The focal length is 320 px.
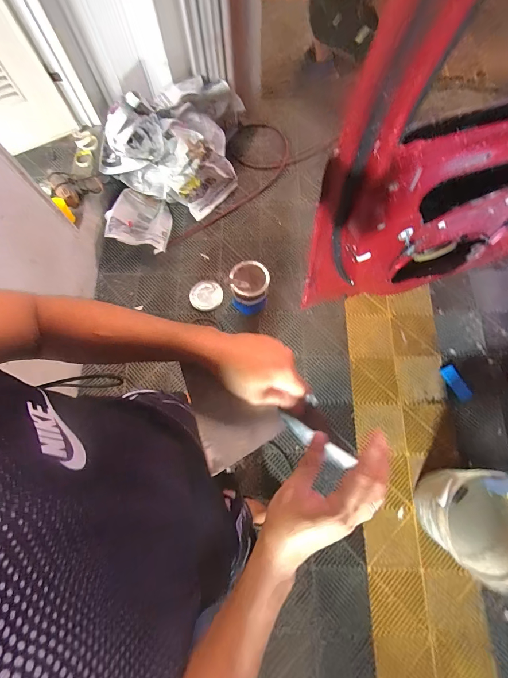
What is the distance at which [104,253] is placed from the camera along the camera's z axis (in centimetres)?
143.4

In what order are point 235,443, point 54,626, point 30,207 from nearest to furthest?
point 54,626
point 235,443
point 30,207

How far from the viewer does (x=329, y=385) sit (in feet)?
4.60

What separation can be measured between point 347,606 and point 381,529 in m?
0.28

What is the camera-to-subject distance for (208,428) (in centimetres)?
38.9

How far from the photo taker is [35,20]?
3.362 ft

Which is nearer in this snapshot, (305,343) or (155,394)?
(155,394)

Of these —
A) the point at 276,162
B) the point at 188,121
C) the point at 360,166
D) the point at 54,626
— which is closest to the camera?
the point at 54,626

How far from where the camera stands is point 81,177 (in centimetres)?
133.3

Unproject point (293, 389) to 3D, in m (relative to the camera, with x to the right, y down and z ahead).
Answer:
(0.044, 0.056, 0.375)

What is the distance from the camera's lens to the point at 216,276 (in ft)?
5.00

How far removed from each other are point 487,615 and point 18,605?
155.4 centimetres

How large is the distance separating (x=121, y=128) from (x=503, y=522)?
1.97 meters

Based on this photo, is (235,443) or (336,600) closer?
(235,443)

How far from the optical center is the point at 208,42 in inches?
55.35

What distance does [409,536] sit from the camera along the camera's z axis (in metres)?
1.22

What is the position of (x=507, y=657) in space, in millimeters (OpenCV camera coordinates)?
(847, 1061, 1163)

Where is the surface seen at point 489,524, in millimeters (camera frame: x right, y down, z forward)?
(811, 633, 1173)

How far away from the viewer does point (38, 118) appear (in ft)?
3.96

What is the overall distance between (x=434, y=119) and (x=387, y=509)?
1243 mm

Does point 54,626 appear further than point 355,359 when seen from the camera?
No

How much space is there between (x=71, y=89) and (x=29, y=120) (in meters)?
0.21

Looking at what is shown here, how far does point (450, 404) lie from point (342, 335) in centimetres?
49.8
